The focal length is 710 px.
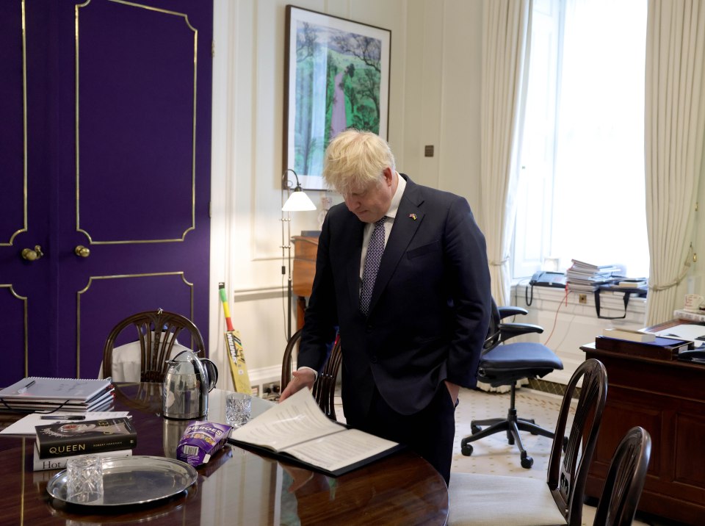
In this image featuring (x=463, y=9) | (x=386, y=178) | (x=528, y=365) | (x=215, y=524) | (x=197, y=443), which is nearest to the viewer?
(x=215, y=524)

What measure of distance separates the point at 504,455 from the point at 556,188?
206 centimetres

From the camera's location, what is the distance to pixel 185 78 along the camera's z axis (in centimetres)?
407

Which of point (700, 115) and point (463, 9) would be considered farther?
point (463, 9)

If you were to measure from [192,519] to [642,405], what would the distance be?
7.24ft

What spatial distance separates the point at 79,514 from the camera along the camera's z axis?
4.34ft

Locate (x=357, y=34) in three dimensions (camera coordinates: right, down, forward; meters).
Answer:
(0.03, -1.63, 5.05)

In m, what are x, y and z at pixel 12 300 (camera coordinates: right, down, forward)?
(-1.67, 0.18, 3.49)

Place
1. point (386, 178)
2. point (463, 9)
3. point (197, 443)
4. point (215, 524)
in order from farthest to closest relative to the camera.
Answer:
point (463, 9) > point (386, 178) > point (197, 443) > point (215, 524)

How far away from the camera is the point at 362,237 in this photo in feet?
6.91

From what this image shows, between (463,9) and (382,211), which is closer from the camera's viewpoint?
(382,211)

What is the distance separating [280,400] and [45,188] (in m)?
2.24

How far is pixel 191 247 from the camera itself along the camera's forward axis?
4.19 m

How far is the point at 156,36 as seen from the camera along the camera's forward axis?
12.9 ft

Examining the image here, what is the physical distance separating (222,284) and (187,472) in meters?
2.87

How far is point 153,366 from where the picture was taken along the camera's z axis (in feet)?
8.82

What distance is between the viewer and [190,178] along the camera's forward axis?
163 inches

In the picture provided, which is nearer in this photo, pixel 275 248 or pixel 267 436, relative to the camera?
pixel 267 436

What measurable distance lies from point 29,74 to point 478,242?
2.57 meters

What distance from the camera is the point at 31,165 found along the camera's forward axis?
3.53m

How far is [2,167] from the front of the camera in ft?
11.3

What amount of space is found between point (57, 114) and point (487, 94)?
2795 mm

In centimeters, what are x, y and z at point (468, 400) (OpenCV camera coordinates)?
(78, 92, 476)
